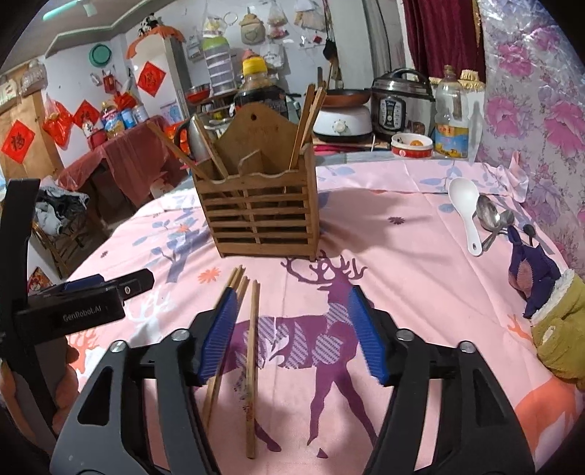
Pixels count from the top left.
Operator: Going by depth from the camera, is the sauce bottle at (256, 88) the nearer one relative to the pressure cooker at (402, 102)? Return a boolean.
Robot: true
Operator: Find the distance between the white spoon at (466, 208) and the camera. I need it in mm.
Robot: 302 mm
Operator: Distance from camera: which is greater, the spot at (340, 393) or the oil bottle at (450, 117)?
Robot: the oil bottle at (450, 117)
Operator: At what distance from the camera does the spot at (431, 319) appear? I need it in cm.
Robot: 17.2 cm
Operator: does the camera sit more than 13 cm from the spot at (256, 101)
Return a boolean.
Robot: true
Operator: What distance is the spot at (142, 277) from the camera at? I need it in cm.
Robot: 14.9 cm
